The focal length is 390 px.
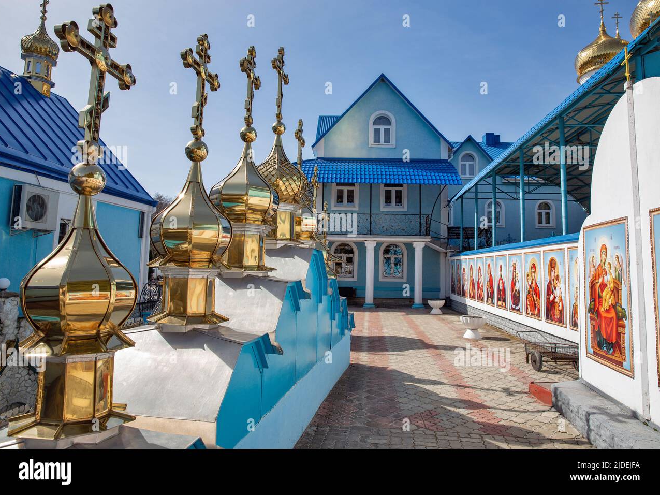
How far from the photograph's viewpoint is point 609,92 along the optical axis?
806 centimetres

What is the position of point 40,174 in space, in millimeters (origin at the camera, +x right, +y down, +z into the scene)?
(-5151, -1293, 6833)

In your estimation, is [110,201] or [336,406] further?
[110,201]

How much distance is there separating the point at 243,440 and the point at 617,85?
10.5m

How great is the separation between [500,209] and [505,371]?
17.7 meters

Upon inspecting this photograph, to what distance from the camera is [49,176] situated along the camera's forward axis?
707 centimetres

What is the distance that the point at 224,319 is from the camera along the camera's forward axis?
2.64 metres

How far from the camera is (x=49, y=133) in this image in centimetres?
810

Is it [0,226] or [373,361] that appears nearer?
[0,226]

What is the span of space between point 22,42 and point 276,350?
44.9 ft

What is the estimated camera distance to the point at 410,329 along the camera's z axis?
12967 mm

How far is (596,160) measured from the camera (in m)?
5.04

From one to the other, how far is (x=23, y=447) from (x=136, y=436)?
0.37 metres

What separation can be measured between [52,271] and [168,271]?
1.04m

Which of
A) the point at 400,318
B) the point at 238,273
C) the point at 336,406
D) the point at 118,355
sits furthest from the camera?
the point at 400,318

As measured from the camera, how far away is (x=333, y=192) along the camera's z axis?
20.6m

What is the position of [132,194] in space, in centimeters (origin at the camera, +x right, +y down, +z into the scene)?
(-509, -136, 992)

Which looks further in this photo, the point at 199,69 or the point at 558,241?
the point at 558,241

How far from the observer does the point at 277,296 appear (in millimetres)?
3351

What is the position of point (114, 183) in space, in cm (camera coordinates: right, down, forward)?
(-535, -158, 953)

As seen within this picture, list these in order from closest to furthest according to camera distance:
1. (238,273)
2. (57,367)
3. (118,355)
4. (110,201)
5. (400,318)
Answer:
(57,367) < (118,355) < (238,273) < (110,201) < (400,318)

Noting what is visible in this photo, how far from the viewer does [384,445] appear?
166 inches
